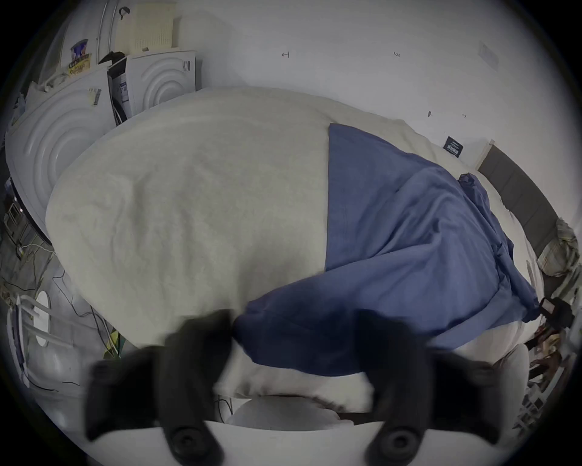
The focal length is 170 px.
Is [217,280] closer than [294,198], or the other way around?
[217,280]

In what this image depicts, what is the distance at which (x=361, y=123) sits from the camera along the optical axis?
18.00 inches

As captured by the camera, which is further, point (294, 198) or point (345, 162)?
point (345, 162)

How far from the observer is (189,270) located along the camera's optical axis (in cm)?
12.1

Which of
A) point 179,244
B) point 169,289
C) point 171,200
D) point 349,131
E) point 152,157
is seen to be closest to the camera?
point 169,289

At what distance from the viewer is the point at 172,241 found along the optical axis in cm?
13.2

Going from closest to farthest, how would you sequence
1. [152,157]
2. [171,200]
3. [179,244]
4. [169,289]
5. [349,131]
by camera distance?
[169,289] < [179,244] < [171,200] < [152,157] < [349,131]

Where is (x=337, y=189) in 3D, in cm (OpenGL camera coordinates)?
(5.8, 5.5, -20.7)

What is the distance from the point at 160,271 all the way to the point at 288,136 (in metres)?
0.289

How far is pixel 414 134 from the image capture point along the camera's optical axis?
2.123ft

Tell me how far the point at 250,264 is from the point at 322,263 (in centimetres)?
6.1

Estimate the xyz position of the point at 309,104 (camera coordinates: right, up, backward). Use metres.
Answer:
(0.065, 0.470, -0.513)

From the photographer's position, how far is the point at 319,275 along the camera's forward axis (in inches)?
5.62

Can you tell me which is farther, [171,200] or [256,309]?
[171,200]

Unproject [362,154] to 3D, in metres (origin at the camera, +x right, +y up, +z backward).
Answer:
(0.132, 0.146, -0.282)

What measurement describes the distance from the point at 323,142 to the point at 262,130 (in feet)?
0.391

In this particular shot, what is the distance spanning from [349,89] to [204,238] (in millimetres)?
1176

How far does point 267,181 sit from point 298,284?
12.5 centimetres

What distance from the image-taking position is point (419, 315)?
0.432 ft

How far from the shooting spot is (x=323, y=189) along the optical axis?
0.204 m

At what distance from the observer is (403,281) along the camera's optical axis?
0.150m

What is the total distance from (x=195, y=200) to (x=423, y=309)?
26.8 centimetres

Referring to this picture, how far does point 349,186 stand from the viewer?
0.707 feet
